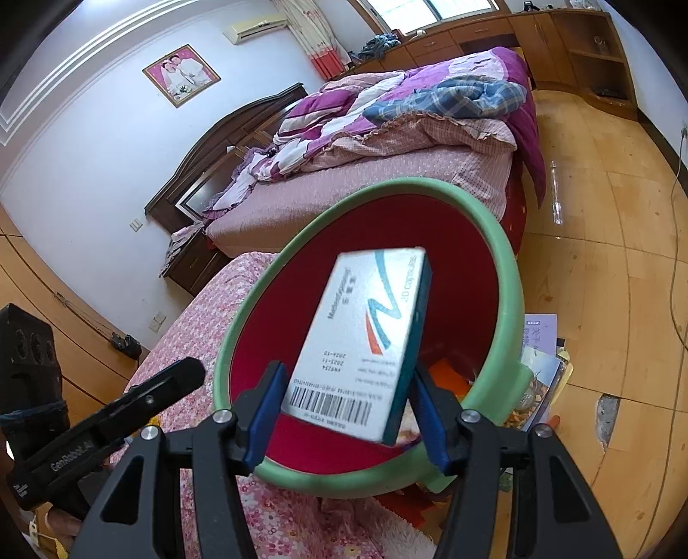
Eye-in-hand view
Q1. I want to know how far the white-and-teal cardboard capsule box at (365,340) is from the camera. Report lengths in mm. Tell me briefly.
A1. Close to 105 mm.

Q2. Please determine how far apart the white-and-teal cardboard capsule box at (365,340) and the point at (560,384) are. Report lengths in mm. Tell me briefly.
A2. About 319 mm.

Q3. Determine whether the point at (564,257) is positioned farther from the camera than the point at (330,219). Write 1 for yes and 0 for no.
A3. 1

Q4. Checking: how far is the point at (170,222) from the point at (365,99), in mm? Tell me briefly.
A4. It comes to 1735 mm.

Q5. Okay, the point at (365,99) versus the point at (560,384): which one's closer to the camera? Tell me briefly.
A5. That's the point at (560,384).

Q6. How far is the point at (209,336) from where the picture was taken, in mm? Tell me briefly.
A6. Approximately 323 mm.

